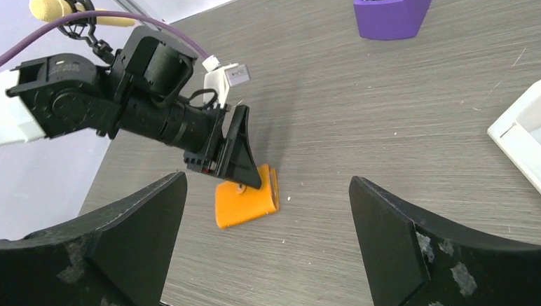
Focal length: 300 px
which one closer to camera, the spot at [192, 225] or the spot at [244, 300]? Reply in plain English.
The spot at [244, 300], by the look of it.
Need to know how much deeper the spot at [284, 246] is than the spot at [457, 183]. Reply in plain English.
Just about 0.080 metres.
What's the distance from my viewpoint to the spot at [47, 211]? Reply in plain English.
The spot at [47, 211] sits about 0.741 metres away.
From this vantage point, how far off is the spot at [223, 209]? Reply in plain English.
0.471 metres, roughly.
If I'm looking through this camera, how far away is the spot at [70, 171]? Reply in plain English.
The camera is 0.778 metres from the spot at [70, 171].
